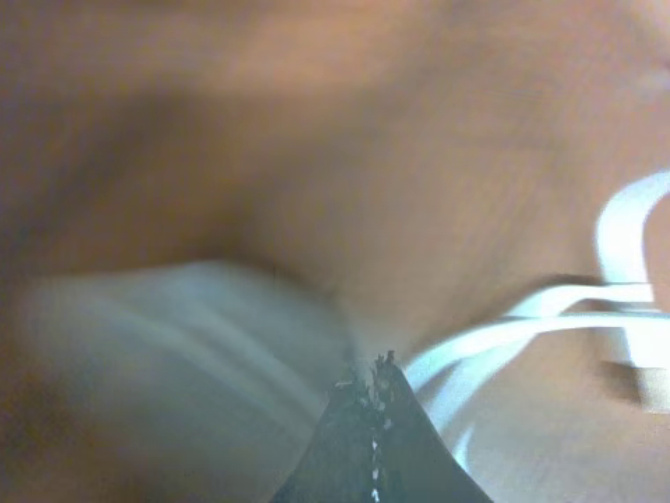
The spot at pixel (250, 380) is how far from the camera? ~10.2 cm
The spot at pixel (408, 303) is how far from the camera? ~11.2 cm
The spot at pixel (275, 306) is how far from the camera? ~10.4 cm
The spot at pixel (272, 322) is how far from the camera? ~10.4 cm
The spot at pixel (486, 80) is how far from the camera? ~12.2 cm
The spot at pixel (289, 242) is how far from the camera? ~10.6 cm
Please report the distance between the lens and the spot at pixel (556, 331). ~12.0 cm
